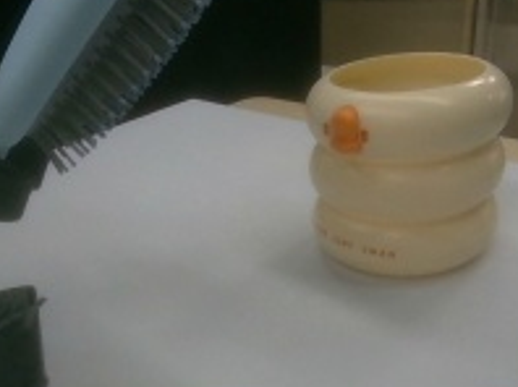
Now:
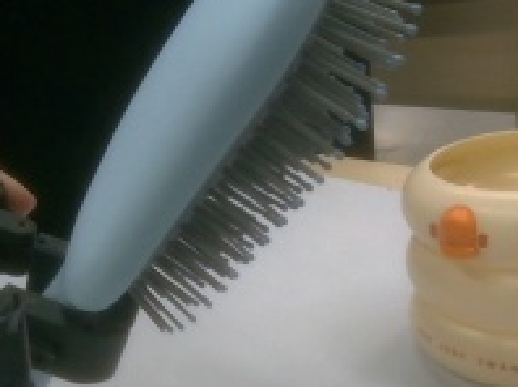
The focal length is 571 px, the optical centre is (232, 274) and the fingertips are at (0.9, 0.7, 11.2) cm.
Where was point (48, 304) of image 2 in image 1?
out of view
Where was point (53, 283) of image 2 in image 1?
out of view
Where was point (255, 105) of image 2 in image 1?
out of view
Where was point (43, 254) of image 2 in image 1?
out of view
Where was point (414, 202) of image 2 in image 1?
[314, 108]
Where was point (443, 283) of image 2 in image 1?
[337, 183]
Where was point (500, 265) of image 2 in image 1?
[382, 161]
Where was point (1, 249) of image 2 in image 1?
out of view
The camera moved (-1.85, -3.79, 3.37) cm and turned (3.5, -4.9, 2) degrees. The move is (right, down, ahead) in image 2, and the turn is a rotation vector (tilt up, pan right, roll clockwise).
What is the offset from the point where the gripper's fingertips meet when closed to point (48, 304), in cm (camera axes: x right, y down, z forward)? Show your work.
In image 1: out of view, so can't triangulate
Estimated depth ~ 16.6 cm
Right of the camera = (x - centre x) * depth / focal length = (48 - 232) * 16.6 / 571 = -5.3 cm
Down from the camera = (y - centre y) * depth / focal length = (304 - 274) * 16.6 / 571 = 0.9 cm
From the fingertips = (right, down, depth) - fingertips = (-5.3, 0.9, 16.6) - (0.9, 0.7, 11.2) = (-6.2, 0.2, 5.4) cm
Between the fingers? no
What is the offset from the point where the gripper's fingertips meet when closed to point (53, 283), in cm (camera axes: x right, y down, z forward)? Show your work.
In image 1: out of view, so can't triangulate
Estimated depth ~ 17.3 cm
Right of the camera = (x - centre x) * depth / focal length = (53 - 232) * 17.3 / 571 = -5.4 cm
Down from the camera = (y - centre y) * depth / focal length = (283 - 274) * 17.3 / 571 = 0.3 cm
From the fingertips = (right, down, depth) - fingertips = (-5.4, 0.3, 17.3) - (0.9, 0.7, 11.2) = (-6.3, -0.4, 6.1) cm
Between the fingers? no
